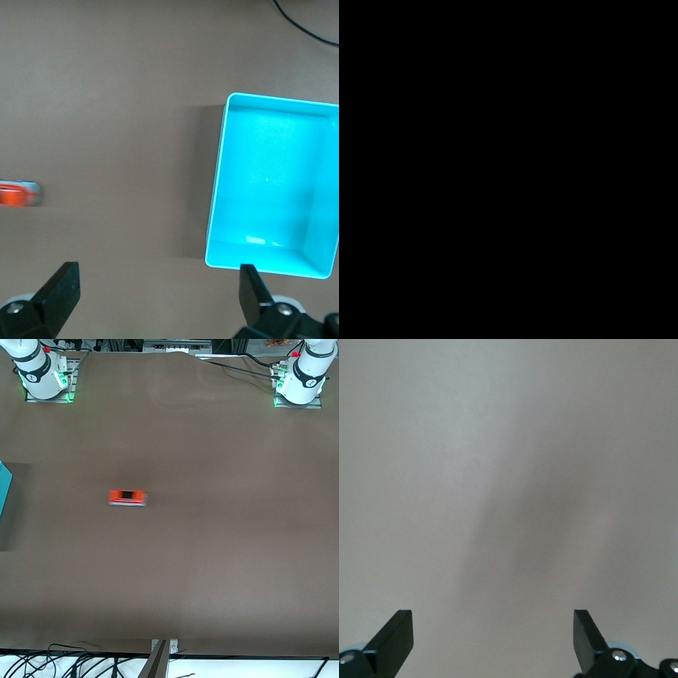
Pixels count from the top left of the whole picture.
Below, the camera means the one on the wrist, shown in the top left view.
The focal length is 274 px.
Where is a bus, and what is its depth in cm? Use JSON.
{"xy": [0, 194], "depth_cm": 54.9}
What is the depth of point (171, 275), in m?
0.623
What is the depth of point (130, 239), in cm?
61.1
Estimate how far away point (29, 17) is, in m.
0.539
